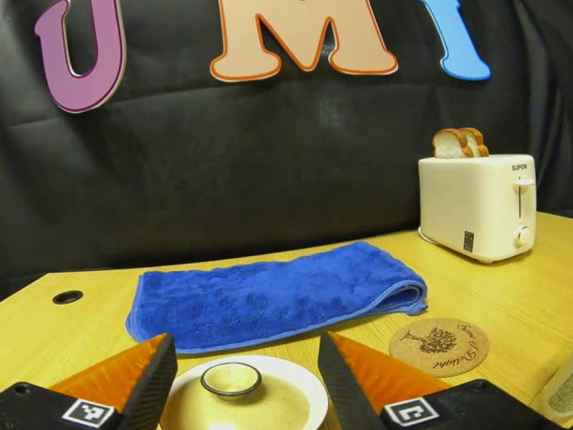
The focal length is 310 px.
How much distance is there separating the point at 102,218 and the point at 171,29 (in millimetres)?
405

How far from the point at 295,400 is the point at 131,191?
46.4cm

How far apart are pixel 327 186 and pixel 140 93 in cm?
36.4

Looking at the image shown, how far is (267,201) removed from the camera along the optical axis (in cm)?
50.3

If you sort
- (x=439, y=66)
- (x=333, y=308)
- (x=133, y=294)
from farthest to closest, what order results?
(x=439, y=66)
(x=133, y=294)
(x=333, y=308)

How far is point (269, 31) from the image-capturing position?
41.0 centimetres

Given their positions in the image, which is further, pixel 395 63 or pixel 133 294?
pixel 395 63

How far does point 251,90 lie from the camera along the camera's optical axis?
437 millimetres

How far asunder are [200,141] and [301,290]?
0.309 m

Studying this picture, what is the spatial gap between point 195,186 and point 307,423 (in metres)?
0.438

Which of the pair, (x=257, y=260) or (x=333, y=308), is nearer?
(x=333, y=308)

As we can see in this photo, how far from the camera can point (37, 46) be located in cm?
34.6

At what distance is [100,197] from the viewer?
45.6cm

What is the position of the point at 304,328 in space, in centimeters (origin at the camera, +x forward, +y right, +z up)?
(25.4, 1.9, -11.7)

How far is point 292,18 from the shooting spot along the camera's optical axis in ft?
1.335

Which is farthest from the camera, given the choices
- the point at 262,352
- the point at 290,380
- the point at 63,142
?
the point at 63,142

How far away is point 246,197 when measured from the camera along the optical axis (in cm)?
49.6

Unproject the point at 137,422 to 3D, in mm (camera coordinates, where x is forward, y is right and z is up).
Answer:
(68, -46, -81)

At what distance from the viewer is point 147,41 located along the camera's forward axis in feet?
1.269

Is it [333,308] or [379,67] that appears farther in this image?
[379,67]

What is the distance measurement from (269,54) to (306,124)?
14.6cm

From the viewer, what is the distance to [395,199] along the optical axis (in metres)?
0.532

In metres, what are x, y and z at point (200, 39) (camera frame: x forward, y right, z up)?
(0.401, -0.132, 0.331)
